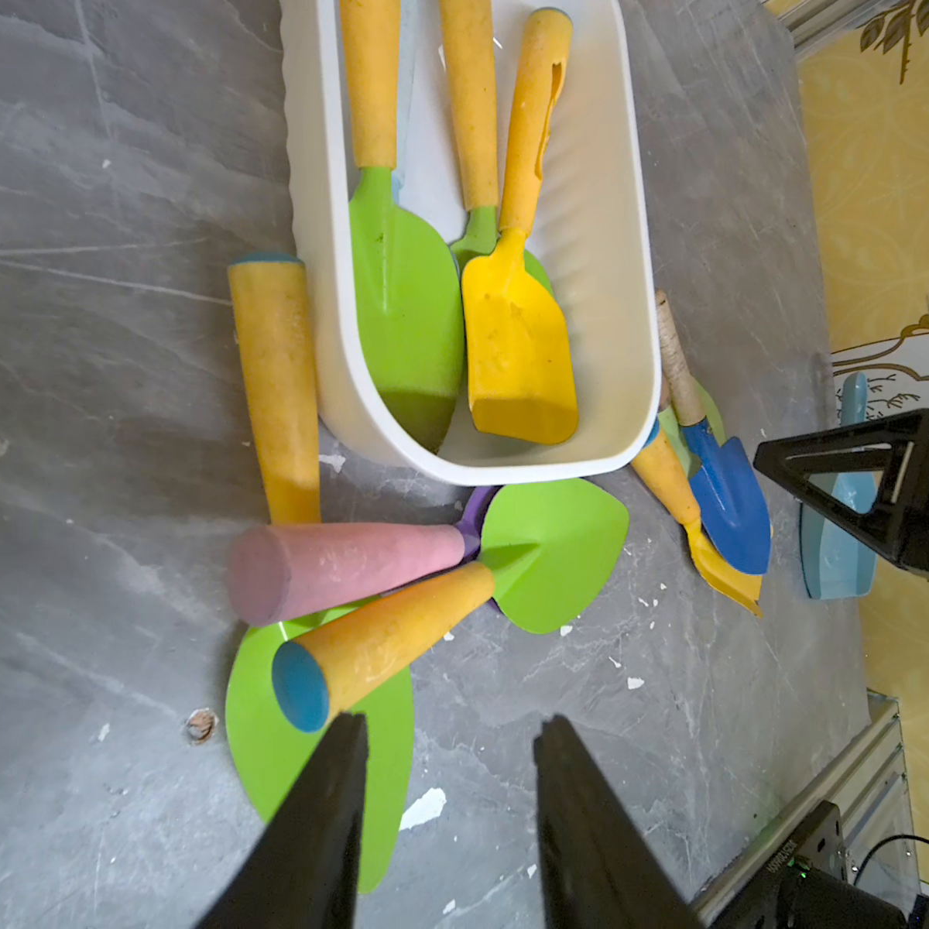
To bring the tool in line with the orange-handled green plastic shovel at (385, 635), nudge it left.
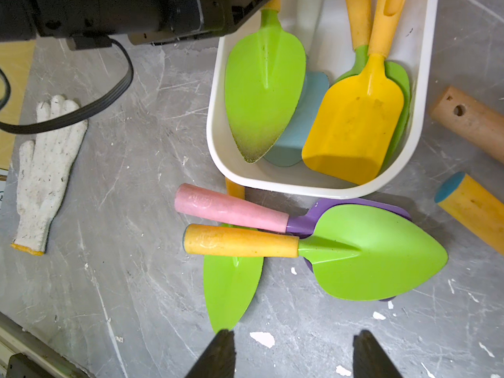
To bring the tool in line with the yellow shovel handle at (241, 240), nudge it left.
